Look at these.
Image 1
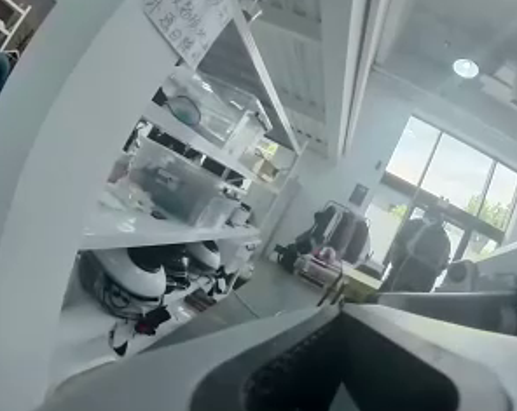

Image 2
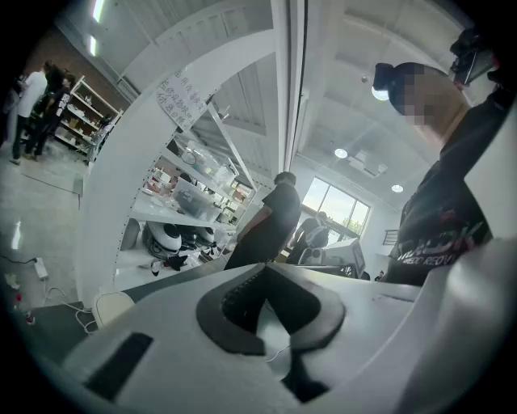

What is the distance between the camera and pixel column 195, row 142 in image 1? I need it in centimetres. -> Approximately 104 cm.
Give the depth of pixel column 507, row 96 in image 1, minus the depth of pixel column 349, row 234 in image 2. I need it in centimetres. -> -120 cm.
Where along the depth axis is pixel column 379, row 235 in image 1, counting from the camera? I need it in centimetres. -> Approximately 451 cm.
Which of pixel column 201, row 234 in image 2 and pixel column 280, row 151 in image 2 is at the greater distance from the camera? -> Pixel column 280, row 151 in image 2.
